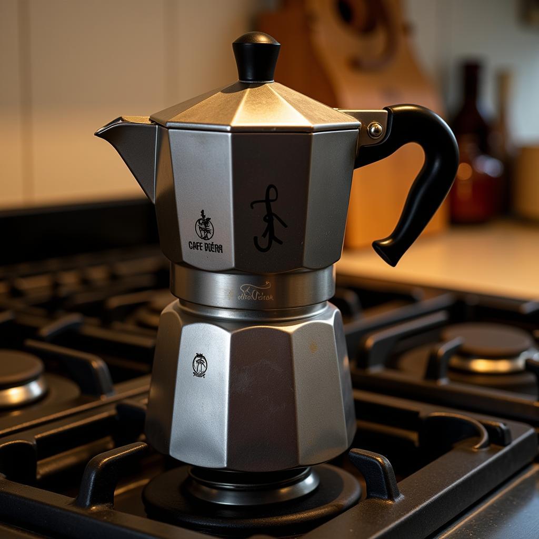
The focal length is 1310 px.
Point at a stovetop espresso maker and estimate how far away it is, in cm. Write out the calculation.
Location: (263, 259)
Opposite edges: (225, 501), (279, 45)
Size in pixels = sqrt((279 - 225)^2 + (501 - 45)^2) = 459 px
Real size ≈ 19.3 cm
Depth = focal length * real size / size in pixels = 1310 * 19.3 / 459 = 55.1 cm
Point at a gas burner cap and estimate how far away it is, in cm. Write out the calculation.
Location: (250, 517)
Opposite edges: (145, 506), (359, 498)
Size in pixels = sqrt((359 - 145)^2 + (506 - 498)^2) = 214 px
Real size ≈ 9.3 cm
Depth = focal length * real size / size in pixels = 1310 * 9.3 / 214 = 56.9 cm
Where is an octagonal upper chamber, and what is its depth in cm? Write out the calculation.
Location: (245, 170)
Opposite edges: (102, 127), (346, 202)
Size in pixels = sqrt((346 - 102)^2 + (202 - 127)^2) = 255 px
Real size ≈ 10.4 cm
Depth = focal length * real size / size in pixels = 1310 * 10.4 / 255 = 53.4 cm
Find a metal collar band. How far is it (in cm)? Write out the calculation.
Location: (252, 288)
Opposite edges: (170, 287), (333, 290)
Size in pixels = sqrt((333 - 170)^2 + (290 - 287)^2) = 163 px
Real size ≈ 6.8 cm
Depth = focal length * real size / size in pixels = 1310 * 6.8 / 163 = 54.7 cm
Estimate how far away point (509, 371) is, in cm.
76.6
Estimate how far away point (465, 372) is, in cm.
77.6
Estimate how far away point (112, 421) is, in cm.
65.7
